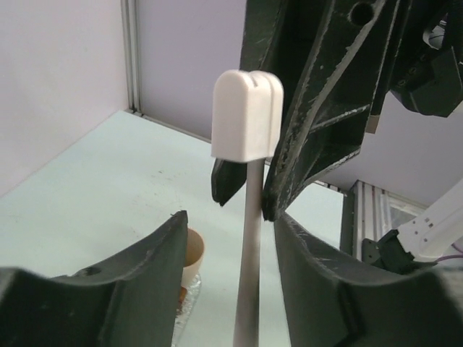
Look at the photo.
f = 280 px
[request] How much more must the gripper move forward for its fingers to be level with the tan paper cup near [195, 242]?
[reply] 0.134 metres
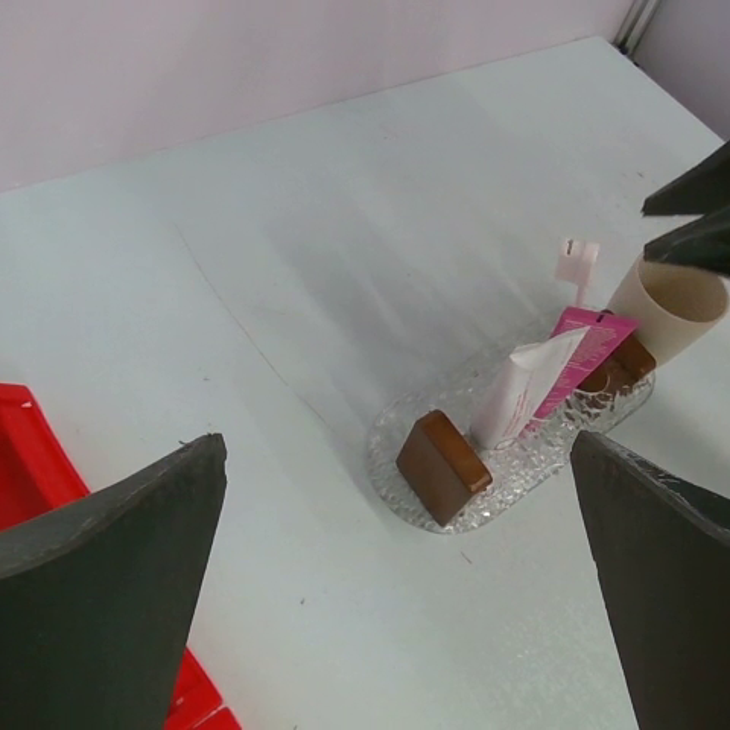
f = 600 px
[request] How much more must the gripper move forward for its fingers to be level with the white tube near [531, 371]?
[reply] 0.127 metres
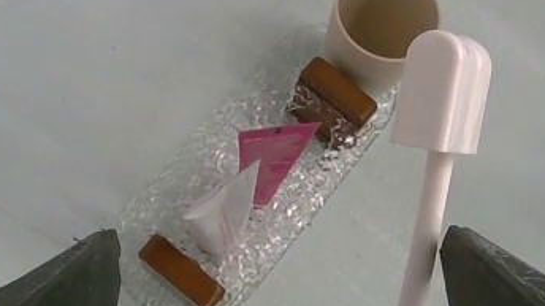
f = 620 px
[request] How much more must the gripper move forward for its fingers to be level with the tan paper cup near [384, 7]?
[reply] 0.330 metres
